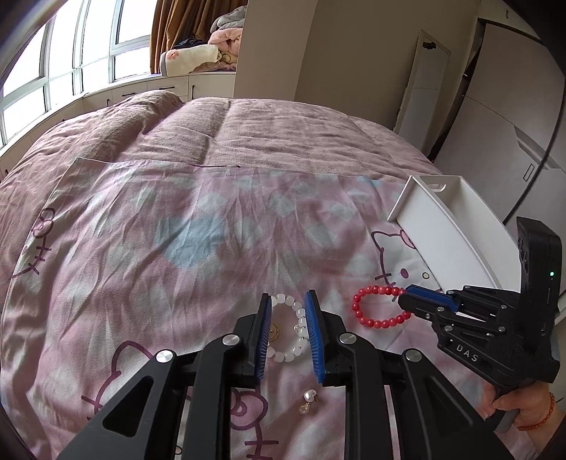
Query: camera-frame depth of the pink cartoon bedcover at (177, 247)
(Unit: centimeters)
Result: 22.5cm
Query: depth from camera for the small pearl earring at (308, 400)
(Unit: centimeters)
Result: 16.5cm
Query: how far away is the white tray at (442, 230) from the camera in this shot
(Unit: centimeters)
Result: 25.5cm
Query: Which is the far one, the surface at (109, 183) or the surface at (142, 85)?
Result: the surface at (142, 85)
